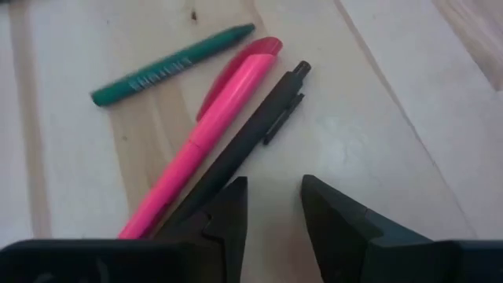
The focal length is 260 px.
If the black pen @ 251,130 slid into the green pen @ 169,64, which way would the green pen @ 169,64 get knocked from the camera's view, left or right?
left
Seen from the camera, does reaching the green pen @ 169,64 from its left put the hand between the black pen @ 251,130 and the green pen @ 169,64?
no
